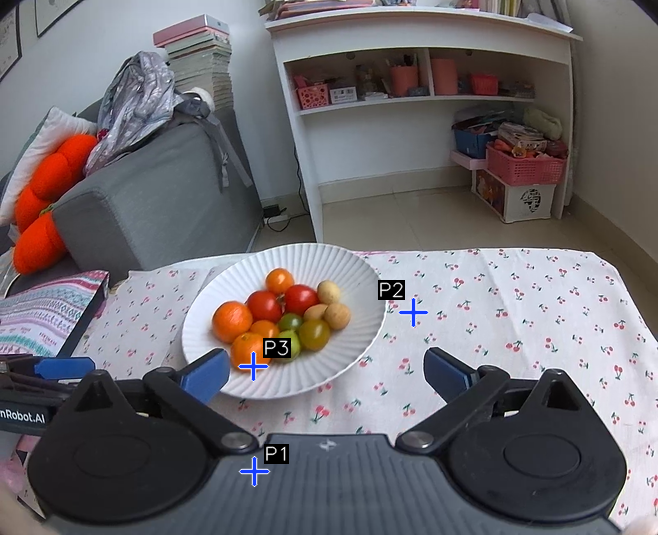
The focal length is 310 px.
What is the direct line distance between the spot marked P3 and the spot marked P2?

approx. 6.9 inches

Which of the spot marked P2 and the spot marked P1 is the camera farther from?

the spot marked P2

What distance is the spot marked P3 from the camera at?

approx. 10.0 inches

